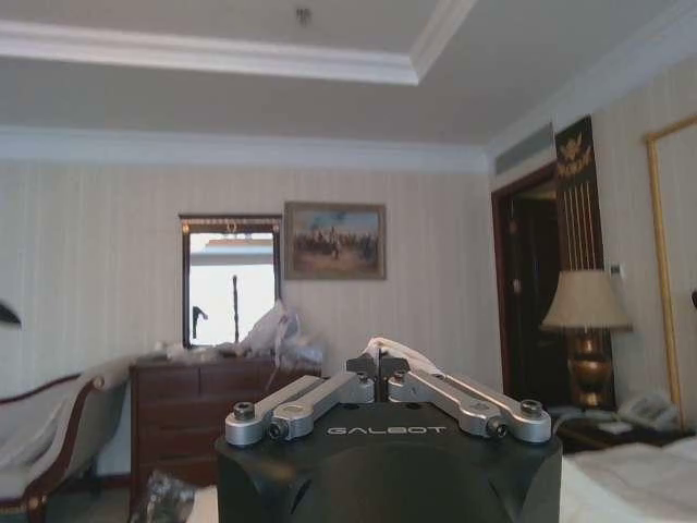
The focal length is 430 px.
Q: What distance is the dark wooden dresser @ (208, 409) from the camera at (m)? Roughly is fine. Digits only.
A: 2.61
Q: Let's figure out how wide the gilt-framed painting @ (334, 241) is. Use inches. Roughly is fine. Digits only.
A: 32
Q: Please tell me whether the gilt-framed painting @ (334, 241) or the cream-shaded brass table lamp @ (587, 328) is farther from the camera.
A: gilt-framed painting
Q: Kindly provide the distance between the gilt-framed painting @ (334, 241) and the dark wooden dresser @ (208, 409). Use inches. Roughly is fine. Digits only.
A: 59
